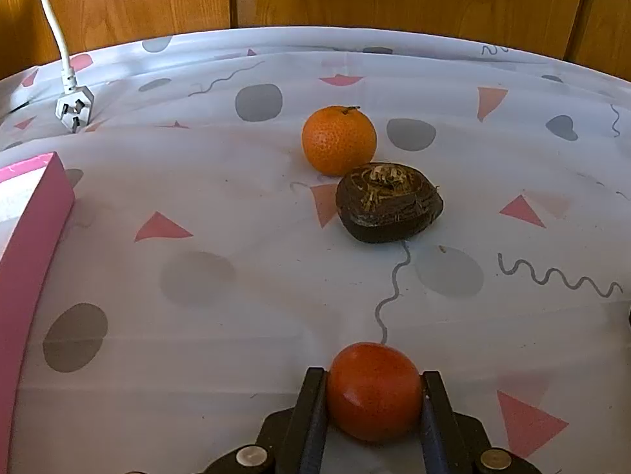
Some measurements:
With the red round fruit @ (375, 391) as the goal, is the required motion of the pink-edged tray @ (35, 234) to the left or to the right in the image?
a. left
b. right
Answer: b. right
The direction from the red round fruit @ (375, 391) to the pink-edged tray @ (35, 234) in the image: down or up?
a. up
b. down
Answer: a. up
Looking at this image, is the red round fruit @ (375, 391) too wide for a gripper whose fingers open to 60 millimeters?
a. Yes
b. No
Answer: b. No
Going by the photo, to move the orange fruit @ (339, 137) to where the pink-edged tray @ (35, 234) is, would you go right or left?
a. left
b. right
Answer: a. left
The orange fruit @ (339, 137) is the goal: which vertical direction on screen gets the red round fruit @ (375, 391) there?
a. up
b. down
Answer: a. up
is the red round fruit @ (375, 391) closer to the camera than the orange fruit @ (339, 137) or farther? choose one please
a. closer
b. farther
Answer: a. closer
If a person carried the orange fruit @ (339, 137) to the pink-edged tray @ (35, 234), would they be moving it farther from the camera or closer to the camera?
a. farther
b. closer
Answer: b. closer
